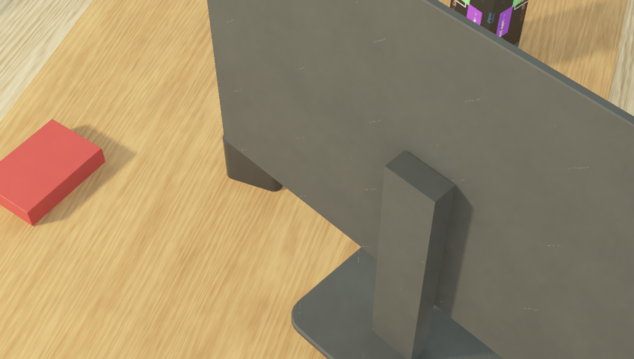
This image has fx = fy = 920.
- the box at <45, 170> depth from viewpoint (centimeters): 110
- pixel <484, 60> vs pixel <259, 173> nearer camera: pixel <484, 60>
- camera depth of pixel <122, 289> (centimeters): 102
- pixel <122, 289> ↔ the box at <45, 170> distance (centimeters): 19
